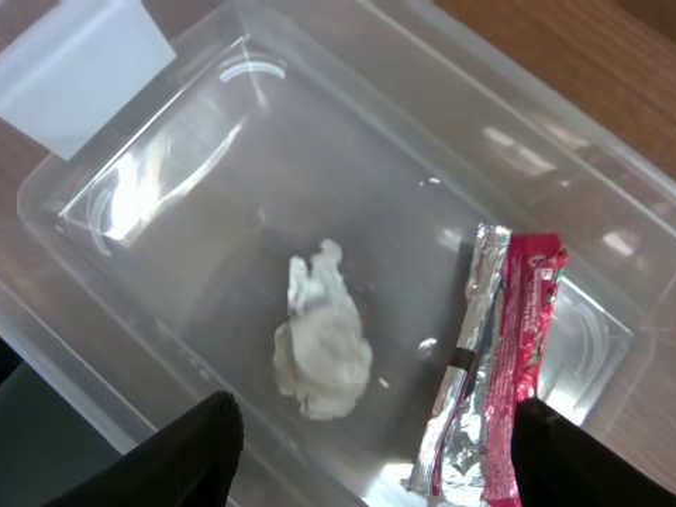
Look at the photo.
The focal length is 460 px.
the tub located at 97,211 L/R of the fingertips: left
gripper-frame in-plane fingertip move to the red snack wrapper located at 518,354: right: 6.3 cm; down: 5.7 cm
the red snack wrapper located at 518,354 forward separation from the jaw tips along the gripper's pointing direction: 9.3 cm
